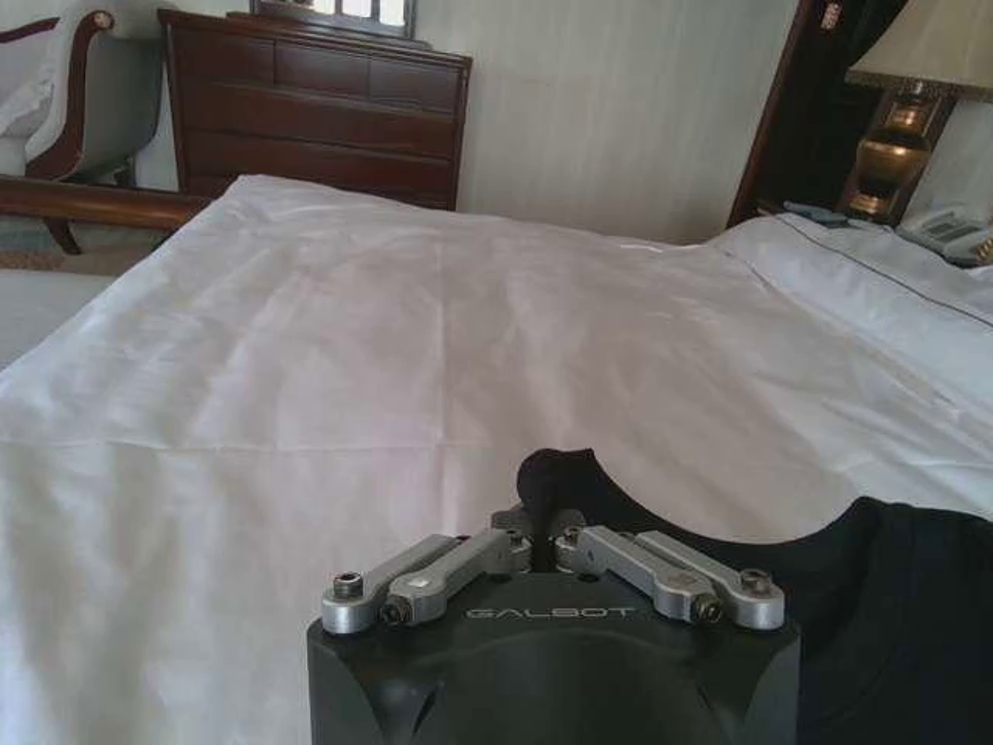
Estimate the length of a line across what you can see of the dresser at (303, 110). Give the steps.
Physical span ≈ 113.5 cm
Endpoints: (172, 102), (464, 120)
Apparent span = √((464 - 172)² + (120 - 102)²) = 293 px
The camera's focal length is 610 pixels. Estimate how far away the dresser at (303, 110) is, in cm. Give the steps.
Distance from the camera = focal length × physical span / apparent span = 610 × 113.5 / 293 = 236.3 cm
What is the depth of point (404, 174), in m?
2.59
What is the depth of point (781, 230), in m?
1.29
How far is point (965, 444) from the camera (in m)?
0.66
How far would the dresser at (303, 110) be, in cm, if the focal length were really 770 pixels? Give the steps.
Distance from the camera = focal length × physical span / apparent span = 770 × 113.5 / 293 = 298.3 cm
